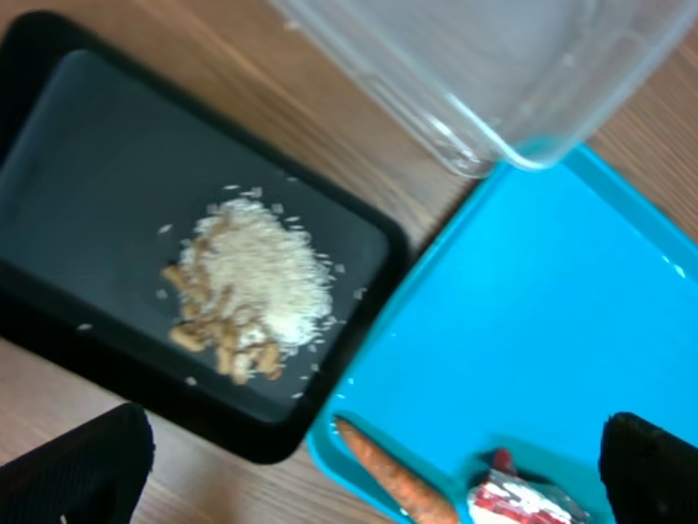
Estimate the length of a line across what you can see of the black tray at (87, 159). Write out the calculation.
Real size ≈ 19.0 cm
Edge pixels: (82, 374), (223, 120)
Size in pixels = √((223 - 82)² + (374 - 120)²) = 291 px
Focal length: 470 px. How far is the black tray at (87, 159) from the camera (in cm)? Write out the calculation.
Distance from the camera = focal length · real size / size in pixels = 470 · 19.0 / 291 = 30.7 cm
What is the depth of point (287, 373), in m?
0.346
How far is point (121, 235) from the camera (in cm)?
31.9
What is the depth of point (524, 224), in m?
0.353
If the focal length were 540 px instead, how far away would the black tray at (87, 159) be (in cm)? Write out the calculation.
Distance from the camera = focal length · real size / size in pixels = 540 · 19.0 / 291 = 35.3 cm
